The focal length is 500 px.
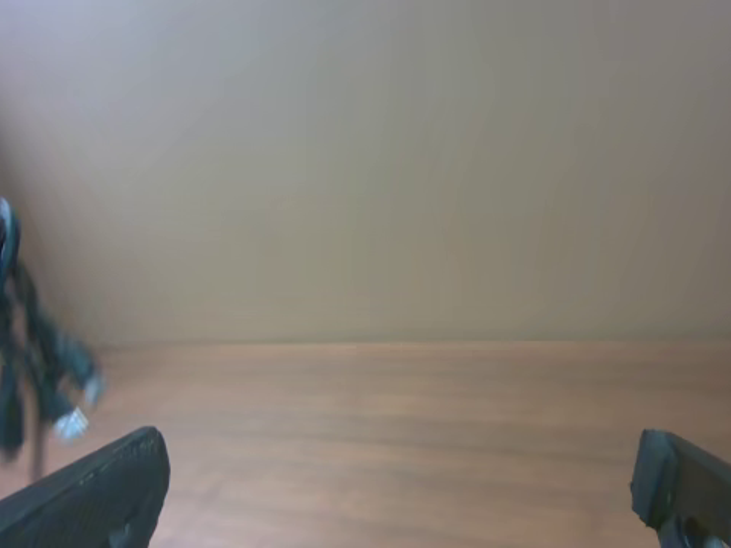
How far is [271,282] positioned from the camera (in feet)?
2.631

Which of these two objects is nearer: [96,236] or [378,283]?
[378,283]

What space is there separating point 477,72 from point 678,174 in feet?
0.830

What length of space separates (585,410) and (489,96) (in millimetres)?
365

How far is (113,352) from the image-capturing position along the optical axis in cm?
97.4

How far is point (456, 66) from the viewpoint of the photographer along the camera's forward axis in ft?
1.887

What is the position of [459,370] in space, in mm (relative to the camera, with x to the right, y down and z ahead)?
(117, 119, 602)

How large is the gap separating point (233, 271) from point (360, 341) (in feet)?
0.789

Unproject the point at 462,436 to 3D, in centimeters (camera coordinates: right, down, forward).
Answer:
(9.5, 15.8, 47.6)

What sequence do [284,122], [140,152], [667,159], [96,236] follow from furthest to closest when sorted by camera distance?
[96,236], [140,152], [284,122], [667,159]

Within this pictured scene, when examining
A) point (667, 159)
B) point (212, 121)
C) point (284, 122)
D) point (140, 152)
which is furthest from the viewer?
point (140, 152)

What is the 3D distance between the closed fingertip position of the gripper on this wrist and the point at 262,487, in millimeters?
425

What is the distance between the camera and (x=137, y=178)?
2.786ft

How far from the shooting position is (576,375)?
530 mm

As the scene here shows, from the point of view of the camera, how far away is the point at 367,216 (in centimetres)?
69.2

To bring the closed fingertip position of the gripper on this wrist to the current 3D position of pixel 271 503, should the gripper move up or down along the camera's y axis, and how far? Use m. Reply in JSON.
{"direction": "down", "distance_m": 0.169}

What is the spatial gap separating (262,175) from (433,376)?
1.261 feet

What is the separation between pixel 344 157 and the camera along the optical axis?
26.64 inches

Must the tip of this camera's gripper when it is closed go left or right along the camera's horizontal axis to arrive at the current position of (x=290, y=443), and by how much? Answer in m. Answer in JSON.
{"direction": "left", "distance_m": 0.087}

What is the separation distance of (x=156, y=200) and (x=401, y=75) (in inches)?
18.64

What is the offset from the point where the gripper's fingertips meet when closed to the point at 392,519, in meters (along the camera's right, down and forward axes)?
(0.014, 0.162, 0.298)

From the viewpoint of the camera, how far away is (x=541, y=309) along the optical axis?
626 millimetres

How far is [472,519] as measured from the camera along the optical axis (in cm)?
37.2

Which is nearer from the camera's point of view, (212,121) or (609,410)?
(609,410)

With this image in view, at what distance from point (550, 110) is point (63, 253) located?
91.6 centimetres

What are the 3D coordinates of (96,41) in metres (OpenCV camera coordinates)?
(-0.408, -0.355, 0.786)

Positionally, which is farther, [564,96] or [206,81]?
[206,81]
